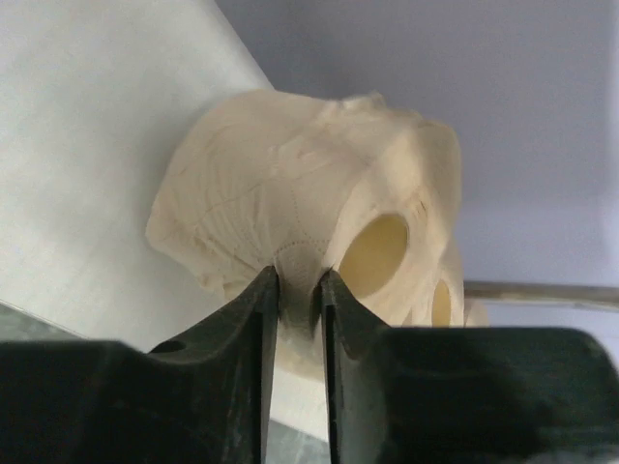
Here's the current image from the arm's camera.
Q: Estimate how far the off-white board near column 87, row 145 sits to the left or right of the gripper tips. Roughly is fine.
A: 10 cm to the left
Q: Tool tip moves 7 cm along its heading. Still short of the off-white board near column 87, row 145 afterwards? True or false?
A: false
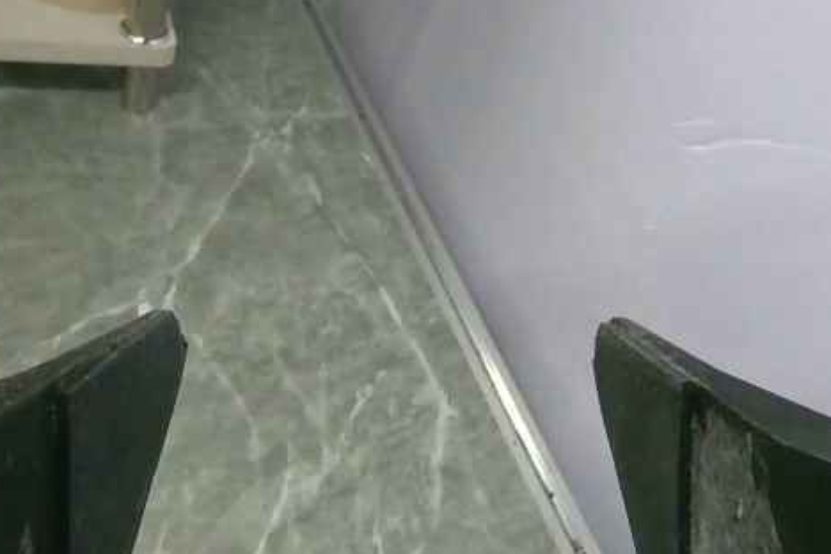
Q: Estimate how far the metal rail near column 453, row 322 sits to the left or right of the gripper tips. Roughly is fine.
A: 3 cm to the right
Q: Tool tip moves 40 cm along its heading. Still short of the metal rail near column 453, row 322 afterwards? True or false?
A: false
